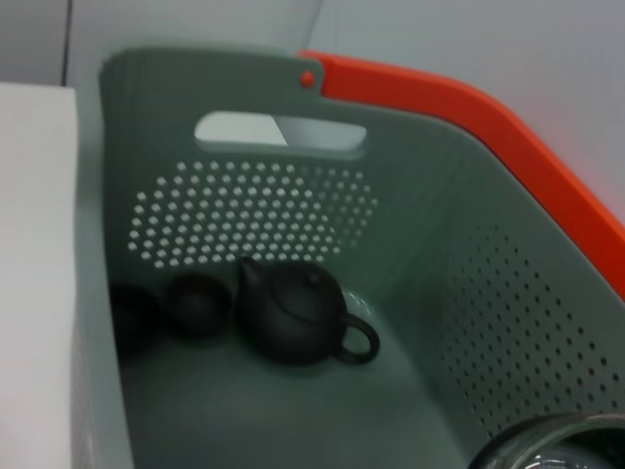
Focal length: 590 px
distance from camera to the dark teapot located at (294, 313), in cm? Answer in a sentence.

The dark teapot located at (294, 313) lies at roughly 38.7 centimeters from the camera.

Say the depth of point (348, 334). Answer in cm. Answer in a sentence.

Point (348, 334) appears at a camera distance of 44.5 centimeters.

From this vantage point, how far off is point (356, 440), in cm? Answer in a sentence.

Along the camera's viewing axis, point (356, 440) is 38.8 centimeters out.

Give an estimate of the distance between the dark teapot located at (294, 313) and point (343, 20). Answer in cm. Answer in a sentence.

Point (343, 20) lies at a distance from the dark teapot located at (294, 313) of about 36.6 centimeters.

From this vantage point, how far off is point (343, 20), in cm? Answer in a sentence.

The distance between the lens and point (343, 20) is 62.2 centimeters.

I'm trying to figure out if point (410, 437) or point (574, 321) is closer to the camera. Which? Answer in a sentence.

Between point (574, 321) and point (410, 437), the nearer to the camera turns out to be point (574, 321).

depth check: point (584, 203) vs point (1, 187), which is farther
Answer in a sentence.

From the camera's viewpoint, the farther of point (584, 203) and point (1, 187) is point (1, 187).

